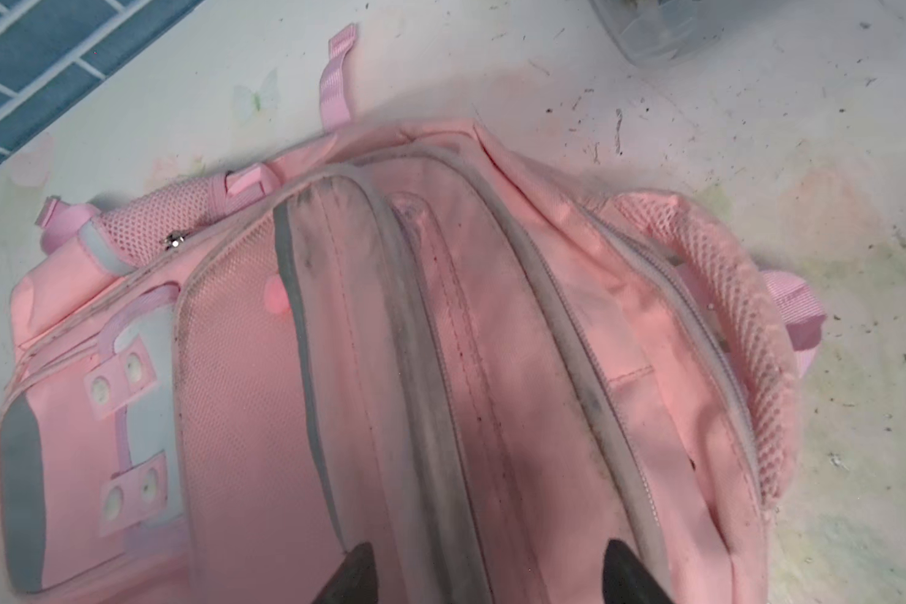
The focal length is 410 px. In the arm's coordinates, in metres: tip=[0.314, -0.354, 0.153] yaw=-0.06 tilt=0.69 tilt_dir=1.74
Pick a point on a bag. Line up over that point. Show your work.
Bag: at (388, 341)
Where the gripper would land: (505, 516)
Gap right in the picture: about -0.041 m
Gap up in the picture: about 0.055 m
Picture right, in the arm's axes = (cos(yaw), sin(yaw)) = (cos(-0.06), sin(-0.06)) = (0.998, -0.060)
Picture up, in the arm's axes = (-sin(yaw), cos(yaw)) = (0.060, 0.998)
Move = gap right * picture right + gap up * picture up = -0.041 * (0.998, -0.060) + 0.055 * (0.060, 0.998) = (-0.038, 0.057) m
Target = tip + move = (0.314, -0.354) + (-0.038, 0.057) = (0.276, -0.297) m
Distance to move = sqrt((-0.038)^2 + 0.057^2) = 0.069 m
Lined up already (within 0.02 m)? 0.069 >= 0.02, so no
